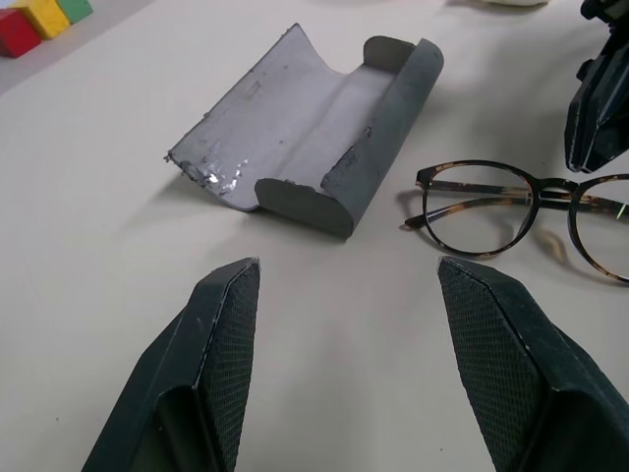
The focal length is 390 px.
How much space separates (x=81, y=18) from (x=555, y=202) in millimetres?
621

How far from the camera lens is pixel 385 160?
214 millimetres

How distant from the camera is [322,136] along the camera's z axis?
0.888 feet

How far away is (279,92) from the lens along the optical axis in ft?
0.896

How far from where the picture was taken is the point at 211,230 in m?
0.233

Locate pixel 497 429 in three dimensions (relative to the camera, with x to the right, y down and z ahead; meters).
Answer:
(0.034, 0.036, 0.072)

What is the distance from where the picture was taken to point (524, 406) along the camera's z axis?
0.064 m

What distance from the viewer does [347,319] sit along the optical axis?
178 millimetres

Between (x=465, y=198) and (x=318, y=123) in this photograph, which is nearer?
(x=465, y=198)

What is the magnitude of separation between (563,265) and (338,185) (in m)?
0.110

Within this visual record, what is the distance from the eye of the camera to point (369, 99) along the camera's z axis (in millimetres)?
285

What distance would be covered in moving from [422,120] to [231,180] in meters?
0.131

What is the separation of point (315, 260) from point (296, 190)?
0.038 meters

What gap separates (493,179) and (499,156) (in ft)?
0.062

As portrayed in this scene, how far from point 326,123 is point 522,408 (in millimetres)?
244

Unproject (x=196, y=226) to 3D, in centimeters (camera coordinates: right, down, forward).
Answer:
(-7.4, -0.7, 23.9)

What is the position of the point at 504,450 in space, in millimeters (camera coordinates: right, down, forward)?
(34, 38, 69)

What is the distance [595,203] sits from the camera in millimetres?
192

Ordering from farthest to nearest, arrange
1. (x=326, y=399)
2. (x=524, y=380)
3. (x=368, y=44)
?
(x=368, y=44)
(x=326, y=399)
(x=524, y=380)

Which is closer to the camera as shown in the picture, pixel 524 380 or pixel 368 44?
pixel 524 380

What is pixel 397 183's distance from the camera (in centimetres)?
22.7

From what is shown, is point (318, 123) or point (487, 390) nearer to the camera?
point (487, 390)

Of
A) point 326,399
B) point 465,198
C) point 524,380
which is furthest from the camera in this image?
point 465,198
